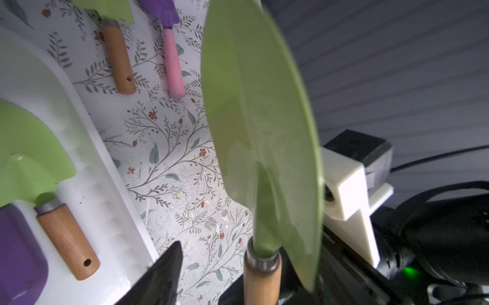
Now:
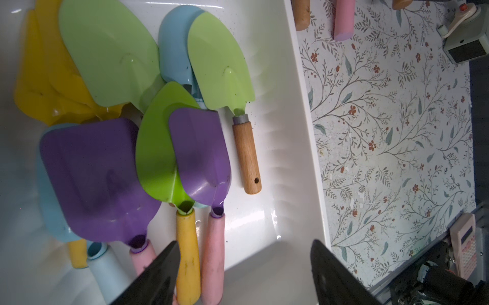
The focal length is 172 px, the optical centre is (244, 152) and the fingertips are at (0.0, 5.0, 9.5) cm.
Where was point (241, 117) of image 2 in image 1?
[46, 205]
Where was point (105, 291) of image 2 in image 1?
out of view
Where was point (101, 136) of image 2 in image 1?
out of view
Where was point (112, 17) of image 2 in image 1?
out of view
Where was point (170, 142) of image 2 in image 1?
out of view
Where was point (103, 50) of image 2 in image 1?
out of view
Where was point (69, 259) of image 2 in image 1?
out of view
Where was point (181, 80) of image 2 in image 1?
out of view
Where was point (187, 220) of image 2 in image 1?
out of view
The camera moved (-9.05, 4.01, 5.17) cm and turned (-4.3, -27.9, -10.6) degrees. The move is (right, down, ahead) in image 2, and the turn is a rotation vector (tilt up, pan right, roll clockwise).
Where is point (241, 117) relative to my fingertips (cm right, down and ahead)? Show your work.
Match in image 1: (46, 205)
Lens distortion: small
With the camera's turn undone = (46, 205) rotated by (4.3, 27.9, 10.6) degrees = (175, 158)
Shift in x = 175 - 241 = -66 px
Pixels from centre = 175 - 244 = -69 px
Depth = (focal length × move right - pixels from centre × move ahead) / shift = (172 × (-9.05) - (-69) × 5.17) / (-66) = (-1556.6 - (-356.73)) / (-66) = -1199.87 / (-66) = 18.2 cm
Right of the camera ≈ -0.3 cm
Down from the camera ≈ -3.4 cm
From the fingertips = (right, down, depth) - fingertips = (-0.3, -3.4, 18.2) - (0.0, 5.0, 9.5) = (-0.3, -8.4, 8.7) cm
If I closed now, would that point be between the fingertips? no
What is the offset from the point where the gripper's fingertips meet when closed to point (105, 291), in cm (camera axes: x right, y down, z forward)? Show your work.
Match in image 1: out of view, so can't triangulate
Depth ≈ 14.3 cm
Right of the camera ≈ -11.6 cm
Down from the camera ≈ 11.0 cm
From the fingertips = (right, down, depth) - fingertips = (-11.6, 11.0, 14.3) - (0.0, 5.0, 9.5) = (-11.6, 6.0, 4.8) cm
If I closed now, would that point be between the fingertips? no
